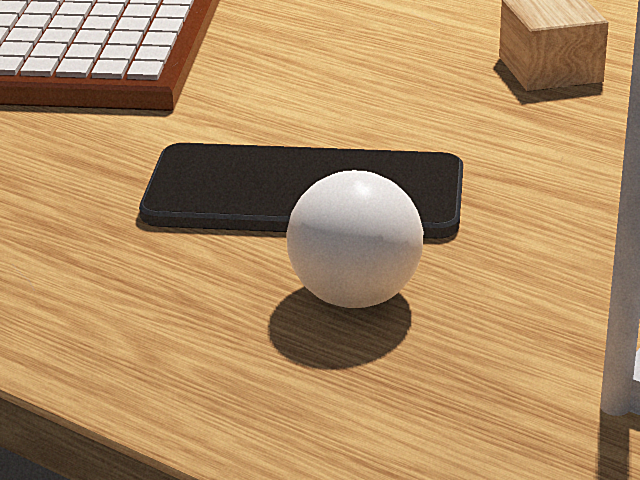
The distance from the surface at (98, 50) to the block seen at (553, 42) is 24.2 centimetres.
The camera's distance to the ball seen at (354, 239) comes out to 62.5 centimetres.
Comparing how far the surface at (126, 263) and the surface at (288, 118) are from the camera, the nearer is the surface at (126, 263).
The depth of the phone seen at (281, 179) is 74.1 centimetres.
